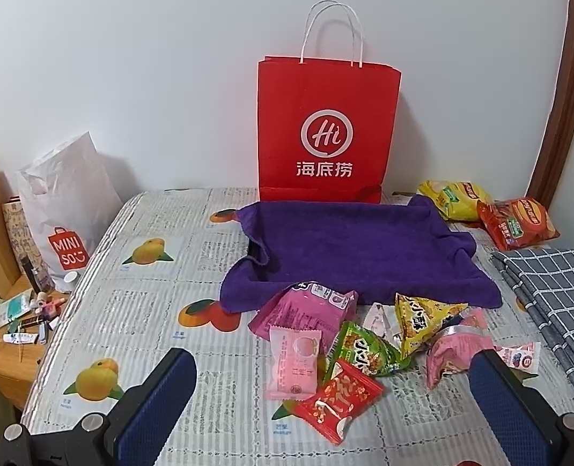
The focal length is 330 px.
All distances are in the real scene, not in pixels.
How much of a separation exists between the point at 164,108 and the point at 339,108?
0.352 metres

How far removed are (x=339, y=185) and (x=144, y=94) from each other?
43.6 cm

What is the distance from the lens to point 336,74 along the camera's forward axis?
466 millimetres

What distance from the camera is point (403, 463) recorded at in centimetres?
23.9

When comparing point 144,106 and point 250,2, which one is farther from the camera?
point 144,106

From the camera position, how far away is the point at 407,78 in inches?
22.74

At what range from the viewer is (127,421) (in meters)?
0.067

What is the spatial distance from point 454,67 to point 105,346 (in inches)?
30.50

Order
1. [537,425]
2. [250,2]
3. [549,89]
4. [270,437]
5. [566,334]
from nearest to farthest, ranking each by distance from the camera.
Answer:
1. [537,425]
2. [270,437]
3. [566,334]
4. [250,2]
5. [549,89]

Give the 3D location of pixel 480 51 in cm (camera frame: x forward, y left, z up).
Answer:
(53.0, -38.9, 39.8)

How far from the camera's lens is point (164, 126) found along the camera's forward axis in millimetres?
622

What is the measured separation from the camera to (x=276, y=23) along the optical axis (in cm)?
52.1

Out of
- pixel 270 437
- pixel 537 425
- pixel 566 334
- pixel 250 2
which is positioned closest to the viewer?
pixel 537 425

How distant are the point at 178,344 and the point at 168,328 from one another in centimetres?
3.0

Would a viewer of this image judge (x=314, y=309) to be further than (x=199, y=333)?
No

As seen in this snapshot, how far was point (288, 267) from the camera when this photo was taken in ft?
1.564

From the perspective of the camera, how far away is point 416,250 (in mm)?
514

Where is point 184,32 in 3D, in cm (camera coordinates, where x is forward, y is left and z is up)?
(52.1, 20.6, 37.9)

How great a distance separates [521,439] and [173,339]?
377mm

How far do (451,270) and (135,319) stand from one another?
1.538 ft

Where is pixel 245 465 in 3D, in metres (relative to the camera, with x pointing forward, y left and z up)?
(0.244, 0.046, -0.209)

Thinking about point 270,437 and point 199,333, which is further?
point 199,333

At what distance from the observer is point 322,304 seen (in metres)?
0.347
